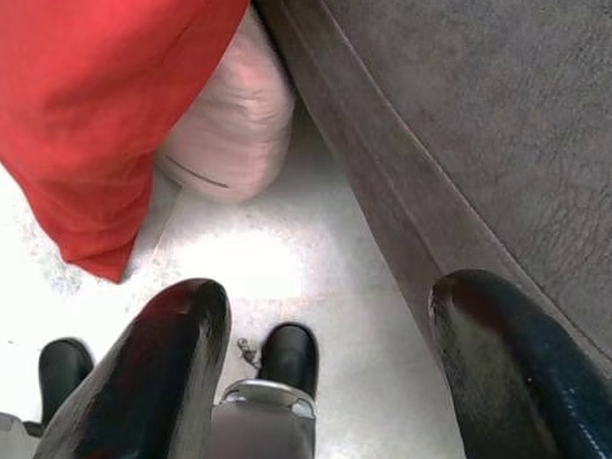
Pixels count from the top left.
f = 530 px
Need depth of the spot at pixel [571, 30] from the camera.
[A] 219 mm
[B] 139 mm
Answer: [A] 219 mm
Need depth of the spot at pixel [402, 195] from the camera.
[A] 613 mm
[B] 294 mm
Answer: [B] 294 mm
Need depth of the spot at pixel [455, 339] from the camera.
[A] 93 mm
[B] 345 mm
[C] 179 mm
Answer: [A] 93 mm
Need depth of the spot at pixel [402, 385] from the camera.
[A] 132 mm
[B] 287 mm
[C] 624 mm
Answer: [C] 624 mm
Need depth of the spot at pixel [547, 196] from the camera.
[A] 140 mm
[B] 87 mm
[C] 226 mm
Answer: [C] 226 mm
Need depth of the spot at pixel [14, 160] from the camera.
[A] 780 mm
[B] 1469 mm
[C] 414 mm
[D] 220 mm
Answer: [C] 414 mm
